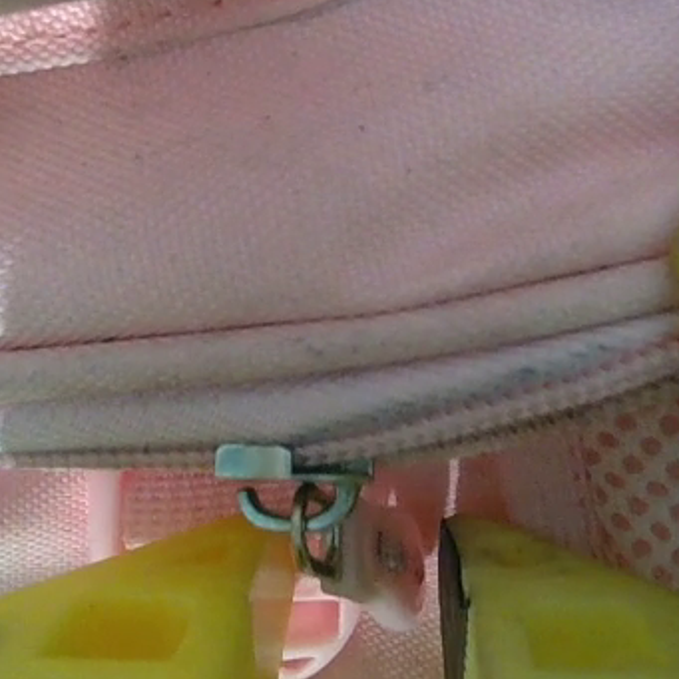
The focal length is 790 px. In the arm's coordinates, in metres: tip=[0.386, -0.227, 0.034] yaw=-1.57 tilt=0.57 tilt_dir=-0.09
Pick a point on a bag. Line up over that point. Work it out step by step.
Bag: pixel (329, 104)
Spot straight below the gripper: (358, 560)
Error right in the picture: about -0.004 m
Error up in the picture: about 0.048 m
Picture right, in the arm's axes = (cos(yaw), sin(yaw)) = (cos(-1.57), sin(-1.57)) = (0.001, -1.000)
Picture up, in the arm's axes = (-sin(yaw), cos(yaw)) = (1.000, 0.001)
Move = error right * picture right + error up * picture up = -0.004 * (0.001, -1.000) + 0.048 * (1.000, 0.001) = (0.048, 0.004) m
Goal = tip + move = (0.386, -0.227) + (0.048, 0.004) = (0.434, -0.223) m
Length of the move = sqrt(0.048^2 + 0.004^2) = 0.048 m
Lined up before the move (within 0.02 m)? 0.048 >= 0.02, so no
